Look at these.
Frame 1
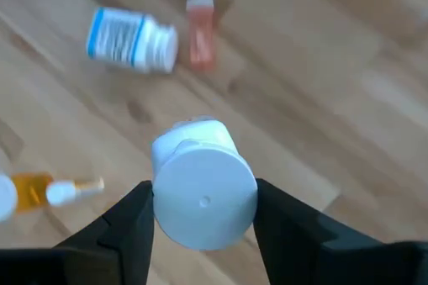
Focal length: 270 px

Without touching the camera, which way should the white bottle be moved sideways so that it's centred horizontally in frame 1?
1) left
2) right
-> 2
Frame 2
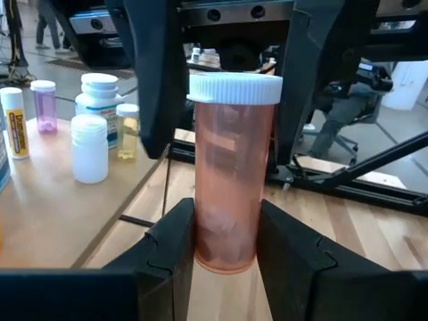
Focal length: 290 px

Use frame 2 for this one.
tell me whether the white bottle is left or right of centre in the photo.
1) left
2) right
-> 1
